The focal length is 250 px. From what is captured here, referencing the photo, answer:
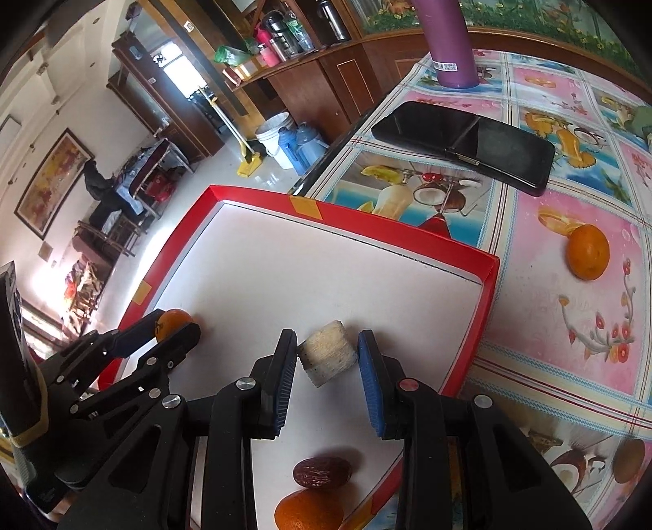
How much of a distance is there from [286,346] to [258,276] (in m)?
0.09

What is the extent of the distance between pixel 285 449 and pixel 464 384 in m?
0.10

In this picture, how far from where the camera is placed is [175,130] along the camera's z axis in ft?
9.07

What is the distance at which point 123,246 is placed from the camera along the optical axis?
2.65 meters

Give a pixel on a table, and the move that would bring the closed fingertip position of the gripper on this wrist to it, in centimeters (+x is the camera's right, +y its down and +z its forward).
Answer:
(530, 310), offset (11.1, -1.6, -2.8)

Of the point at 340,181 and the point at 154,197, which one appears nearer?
the point at 340,181

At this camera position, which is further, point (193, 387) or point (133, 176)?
point (133, 176)

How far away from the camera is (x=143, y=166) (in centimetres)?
246.9

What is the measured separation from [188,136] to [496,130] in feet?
12.53

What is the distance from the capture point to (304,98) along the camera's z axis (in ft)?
3.98

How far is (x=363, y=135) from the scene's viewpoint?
22.5cm

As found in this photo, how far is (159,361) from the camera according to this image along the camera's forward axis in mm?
114

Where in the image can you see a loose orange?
[589, 252]

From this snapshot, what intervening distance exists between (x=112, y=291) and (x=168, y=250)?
359.3cm

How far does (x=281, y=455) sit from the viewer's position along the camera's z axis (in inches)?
4.36

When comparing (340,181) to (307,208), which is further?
(340,181)

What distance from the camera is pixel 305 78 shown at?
1052mm

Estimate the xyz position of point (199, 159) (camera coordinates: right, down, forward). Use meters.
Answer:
(-1.894, -1.715, 3.212)

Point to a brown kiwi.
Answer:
[628,459]

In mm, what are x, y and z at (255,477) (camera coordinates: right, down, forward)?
(-41, 122, 107)
